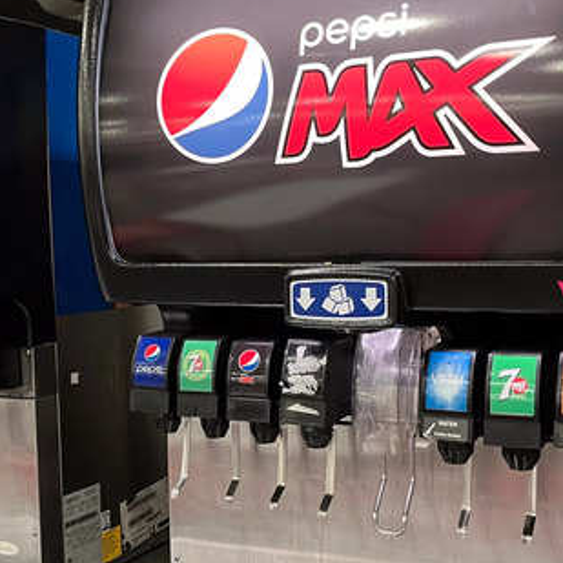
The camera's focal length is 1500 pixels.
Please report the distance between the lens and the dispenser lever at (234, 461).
6.3ft.
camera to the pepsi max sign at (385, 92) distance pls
5.3ft.
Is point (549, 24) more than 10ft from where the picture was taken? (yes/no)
No.
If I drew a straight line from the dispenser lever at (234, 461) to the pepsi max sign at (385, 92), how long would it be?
1.8ft.
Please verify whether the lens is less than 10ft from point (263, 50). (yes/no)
Yes.
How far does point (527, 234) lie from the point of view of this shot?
5.2ft.
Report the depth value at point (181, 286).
5.8ft.
